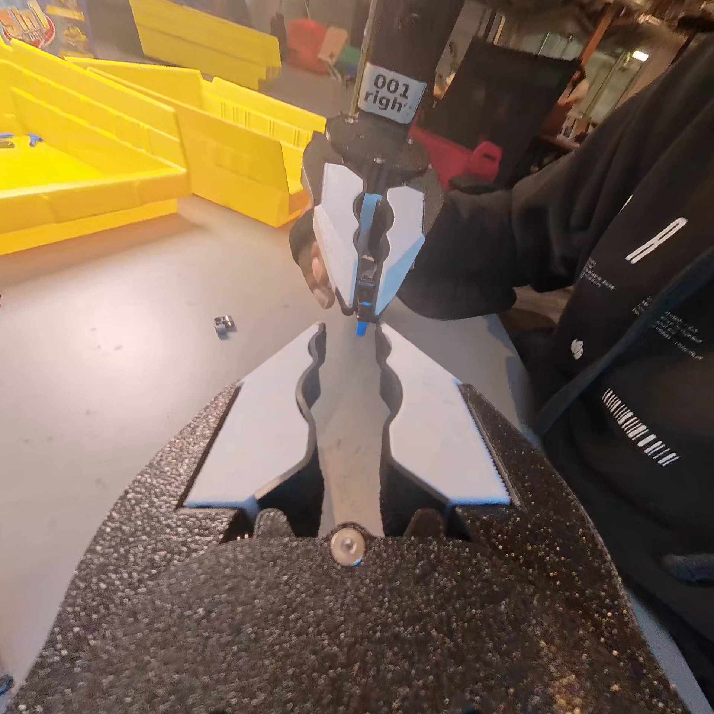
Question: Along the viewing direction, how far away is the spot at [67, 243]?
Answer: 280 mm

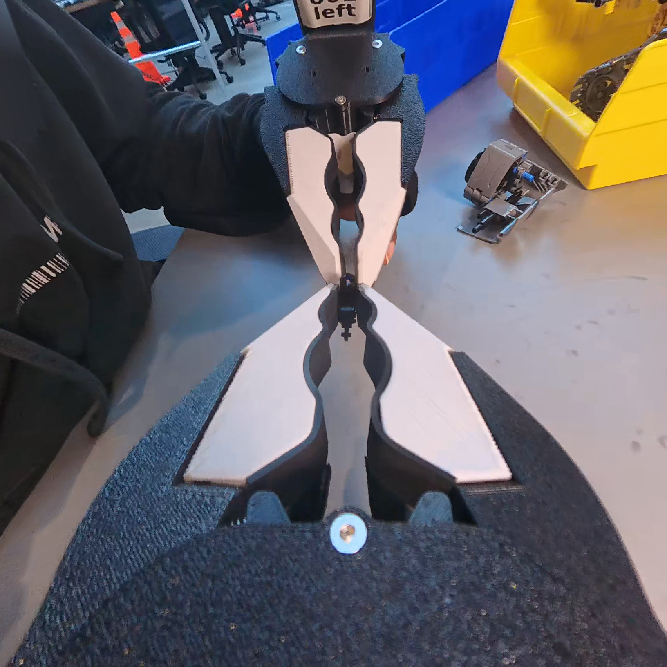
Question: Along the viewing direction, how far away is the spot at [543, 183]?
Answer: 247 mm

